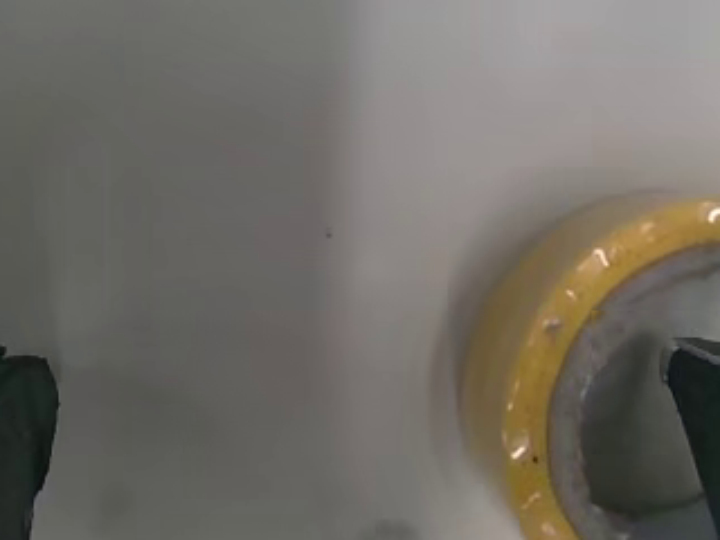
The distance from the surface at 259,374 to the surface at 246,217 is 1.7 cm.
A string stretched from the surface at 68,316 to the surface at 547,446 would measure 5.1 cm.
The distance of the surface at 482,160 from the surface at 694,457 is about 4.5 cm.
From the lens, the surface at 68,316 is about 9.3 cm away.
